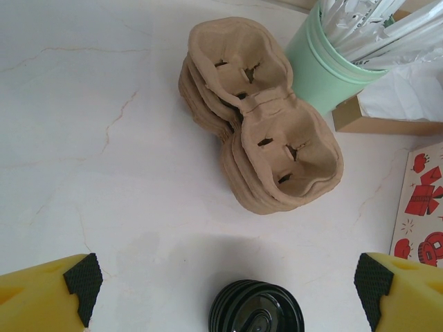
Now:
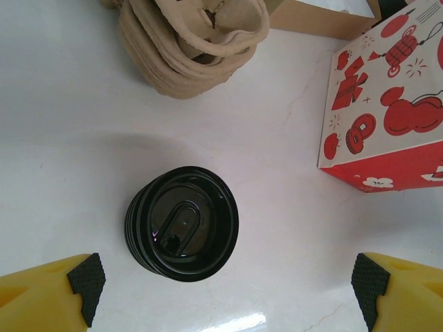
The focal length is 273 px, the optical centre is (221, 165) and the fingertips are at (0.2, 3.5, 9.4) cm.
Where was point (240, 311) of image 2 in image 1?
out of view
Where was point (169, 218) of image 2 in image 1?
[247, 322]
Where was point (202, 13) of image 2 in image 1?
[286, 151]
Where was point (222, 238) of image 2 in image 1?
out of view
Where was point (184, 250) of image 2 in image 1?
out of view
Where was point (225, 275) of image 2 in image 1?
out of view
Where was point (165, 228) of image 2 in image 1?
[243, 331]
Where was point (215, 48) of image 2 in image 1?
[296, 200]
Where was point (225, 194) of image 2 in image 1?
[297, 313]
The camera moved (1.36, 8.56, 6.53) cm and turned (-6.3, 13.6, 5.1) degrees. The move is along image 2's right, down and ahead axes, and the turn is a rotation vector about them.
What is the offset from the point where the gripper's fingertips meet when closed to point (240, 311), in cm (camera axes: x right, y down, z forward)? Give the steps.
Same point in image 1: out of view, so can't triangulate
Estimated depth: about 29.2 cm
Right of the camera: about 2.0 cm
Down from the camera: about 15.8 cm
Offset = (right, down, depth) - fingertips = (2.0, 15.8, 29.2) - (0.2, 3.5, 9.4) = (1.8, 12.3, 19.8) cm
Would closing now pinch that exact spot? no
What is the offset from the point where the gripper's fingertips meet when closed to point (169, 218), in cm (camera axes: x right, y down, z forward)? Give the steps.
Same point in image 1: (247, 322)
Lens distortion: small
With the camera's turn undone = (247, 322) rotated by (6.3, -13.6, -5.1) degrees = (194, 284)
Shift in y = 284 - 218 = 66 px
Pixels from centre = 284 - 165 = 119 px
Depth = (focal length * move down - pixels from centre * move ahead) / shift = (273 * 8.56 - 119 * 6.53) / 66 = (2336.88 - 777.07) / 66 = 1559.81 / 66 = 23.6 cm
Right of the camera = (x - centre x) * depth / focal length = (169 - 221) * 23.6 / 273 = -4.5 cm
Down from the camera = (y - centre y) * depth / focal length = (218 - 165) * 23.6 / 273 = 4.6 cm
Offset = (right, down, depth) - fingertips = (-4.5, 4.6, 23.6) - (0.2, 3.5, 9.4) = (-4.7, 1.1, 14.2) cm
Would closing now pinch that exact spot? no
